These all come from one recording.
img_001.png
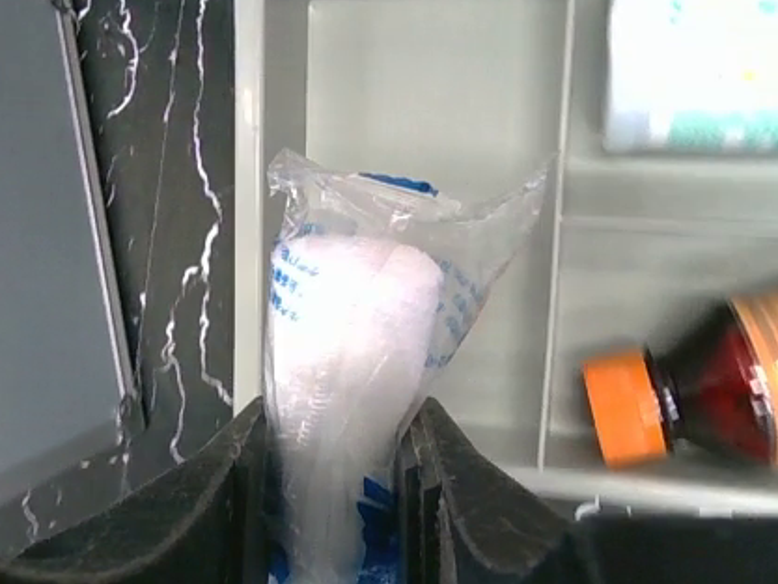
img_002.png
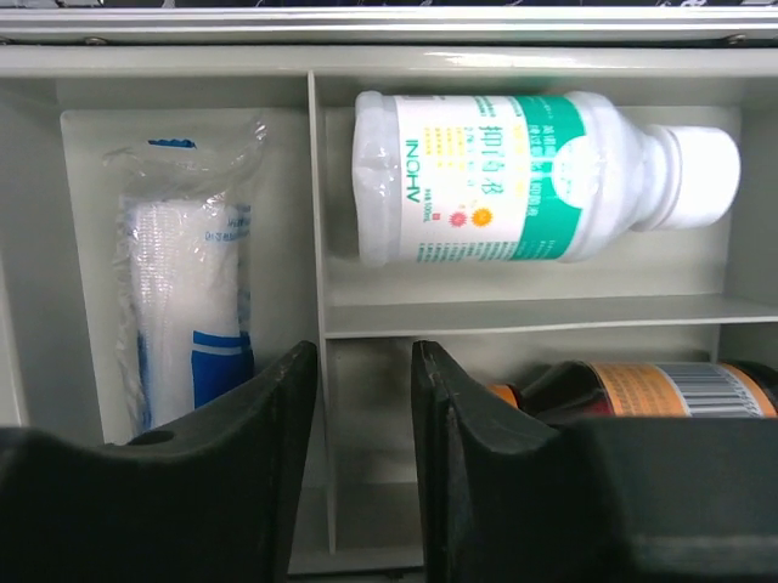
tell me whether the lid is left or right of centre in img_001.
right
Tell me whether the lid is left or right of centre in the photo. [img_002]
right
